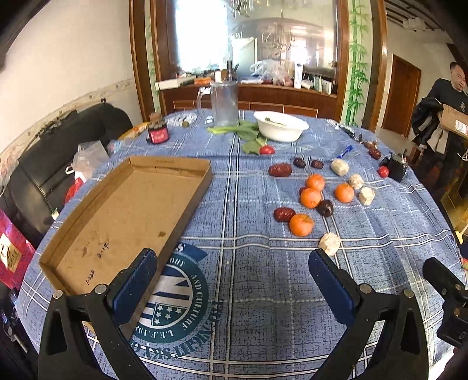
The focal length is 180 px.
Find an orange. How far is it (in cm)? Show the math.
Position in the image: (301, 223)
Edge pixels: (296, 235), (306, 214)
Span in the image = √((306 − 296)² + (235 − 214)²) = 23 px
Real span ≈ 3.0 cm
Distance = focal length × real span ÷ span in the image = 180 × 3.0 ÷ 23 = 23.5 cm
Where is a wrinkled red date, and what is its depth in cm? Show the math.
Position in the image: (280, 169)
Edge pixels: (268, 170), (292, 170)
Span in the image = 292 − 268 = 24 px
Real span ≈ 4.5 cm
Distance = focal length × real span ÷ span in the image = 180 × 4.5 ÷ 24 = 33.8 cm
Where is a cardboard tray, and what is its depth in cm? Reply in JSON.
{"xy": [143, 205], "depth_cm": 28.1}
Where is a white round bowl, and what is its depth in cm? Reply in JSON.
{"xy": [288, 132], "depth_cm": 40.9}
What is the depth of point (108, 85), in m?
1.038
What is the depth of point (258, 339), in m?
0.132
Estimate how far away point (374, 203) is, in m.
0.271
